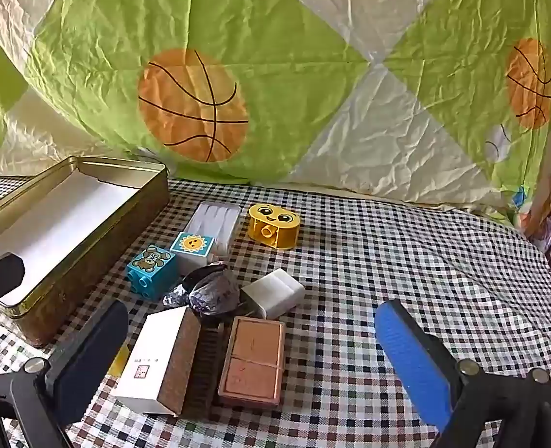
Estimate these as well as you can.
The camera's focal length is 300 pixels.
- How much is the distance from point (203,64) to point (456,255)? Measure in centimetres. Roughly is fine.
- ~41 cm.
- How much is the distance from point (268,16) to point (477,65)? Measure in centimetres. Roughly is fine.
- ~31 cm.
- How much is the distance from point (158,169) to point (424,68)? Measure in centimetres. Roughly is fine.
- ~39 cm.
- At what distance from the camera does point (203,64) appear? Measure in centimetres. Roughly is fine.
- ~33 cm.
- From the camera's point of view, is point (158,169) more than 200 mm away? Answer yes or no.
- Yes.
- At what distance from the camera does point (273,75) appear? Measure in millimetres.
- ~341 mm.
